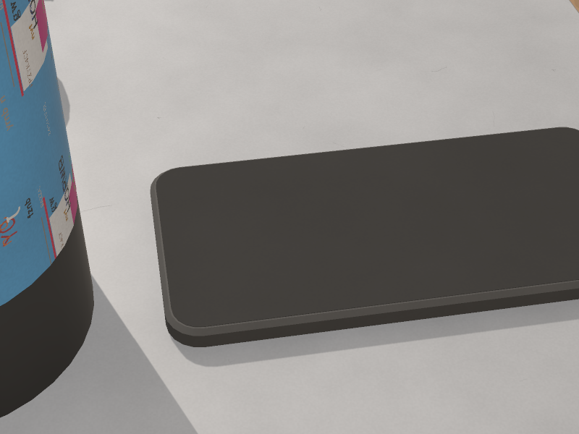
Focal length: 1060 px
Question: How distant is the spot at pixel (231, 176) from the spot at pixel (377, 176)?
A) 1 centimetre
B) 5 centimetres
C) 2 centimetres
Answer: B) 5 centimetres

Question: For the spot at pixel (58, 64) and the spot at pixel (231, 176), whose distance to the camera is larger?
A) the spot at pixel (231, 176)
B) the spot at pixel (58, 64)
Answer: B) the spot at pixel (58, 64)

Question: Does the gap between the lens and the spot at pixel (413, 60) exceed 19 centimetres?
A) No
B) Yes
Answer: B) Yes

